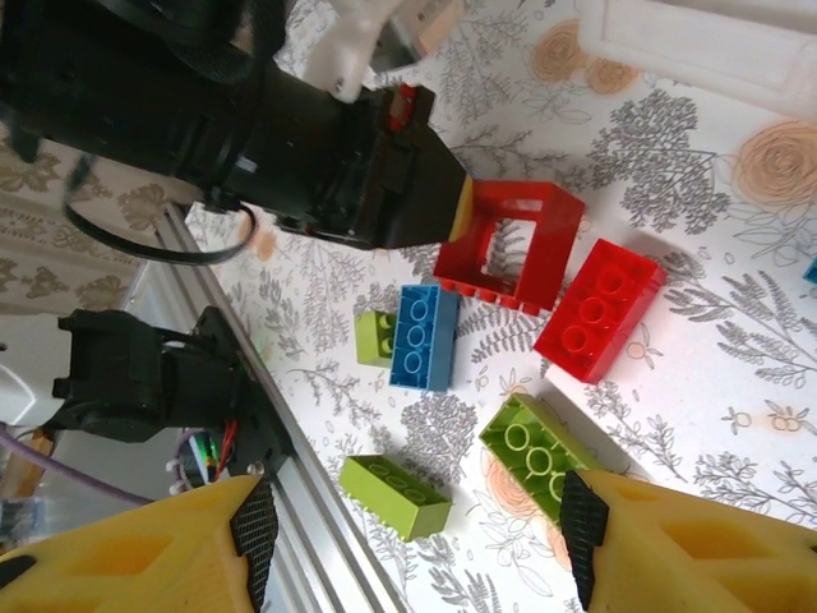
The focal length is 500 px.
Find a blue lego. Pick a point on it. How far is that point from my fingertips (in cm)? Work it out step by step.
Where the fingertips would meet: at (418, 496), depth ≈ 9.3 cm
Blue lego: at (427, 316), depth ≈ 30.1 cm
Forward = object depth - fingertip depth = 30.1 - 9.3 = 20.8 cm
Right of the fingertips ≈ 0.8 cm
Down from the fingertips ≈ -3.0 cm
Total distance = √(forward² + right² + down²) = √(20.8² + 0.8² + (-3.0)²) = 21.0 cm
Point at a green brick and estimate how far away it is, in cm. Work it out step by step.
Position in the image: (406, 505)
Edge pixels: (346, 461), (441, 531)
Size in the image = √((441 - 346)² + (531 - 461)²) = 118 px
Physical size ≈ 6.9 cm
Depth = focal length × physical size / size in the image = 500 × 6.9 / 118 = 29.2 cm
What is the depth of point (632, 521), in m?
0.069
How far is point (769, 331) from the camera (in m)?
0.208
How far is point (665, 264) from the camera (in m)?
0.240
